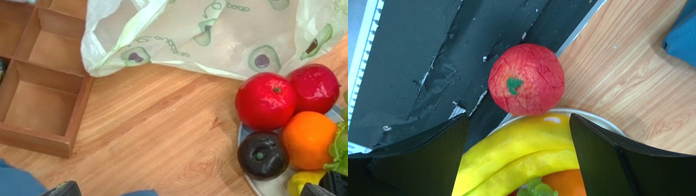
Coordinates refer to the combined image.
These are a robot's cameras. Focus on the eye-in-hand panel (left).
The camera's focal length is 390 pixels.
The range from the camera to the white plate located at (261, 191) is 0.50 metres.
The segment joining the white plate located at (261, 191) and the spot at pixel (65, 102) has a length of 0.28 metres.
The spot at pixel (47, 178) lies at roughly 0.46 metres from the camera.
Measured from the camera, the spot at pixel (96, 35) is 0.46 metres away.
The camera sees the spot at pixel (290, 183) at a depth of 0.49 metres.
